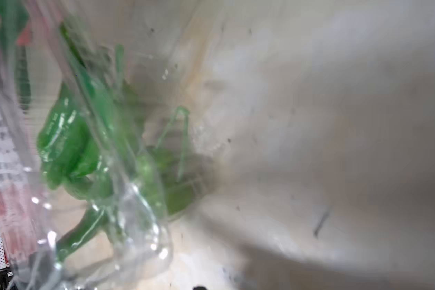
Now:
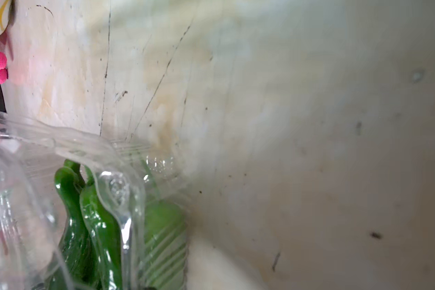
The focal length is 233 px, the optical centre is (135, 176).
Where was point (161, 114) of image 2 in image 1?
[191, 49]
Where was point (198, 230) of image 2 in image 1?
[222, 189]
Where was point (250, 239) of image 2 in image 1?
[288, 196]
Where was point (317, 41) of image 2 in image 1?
out of view
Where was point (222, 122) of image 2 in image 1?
[270, 47]
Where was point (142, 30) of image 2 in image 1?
out of view
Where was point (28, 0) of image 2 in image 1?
out of view
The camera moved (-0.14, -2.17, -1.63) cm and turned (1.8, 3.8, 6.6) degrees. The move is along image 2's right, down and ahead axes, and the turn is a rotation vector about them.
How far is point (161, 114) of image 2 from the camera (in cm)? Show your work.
In image 1: (191, 49)
Lens distortion: small, but non-square pixels can throw off triangulation
Estimated depth ≈ 12.7 cm
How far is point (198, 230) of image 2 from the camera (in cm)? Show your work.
In image 1: (222, 189)
Lens distortion: small
Corrected for the turn = (222, 189) rotated by (-1.8, -3.8, -6.6) degrees = (206, 187)
Shift in y = 187 − 230 = -43 px
Pixels from centre = 187 − 176 = 11 px
Depth = (focal length × move down − pixels from centre × move ahead) ÷ shift = (233 × (-2.17) − 11 × (-1.63)) ÷ (-43) = (-505.61 − (-17.93)) ÷ (-43) = -487.68 ÷ (-43) = 11.3 cm
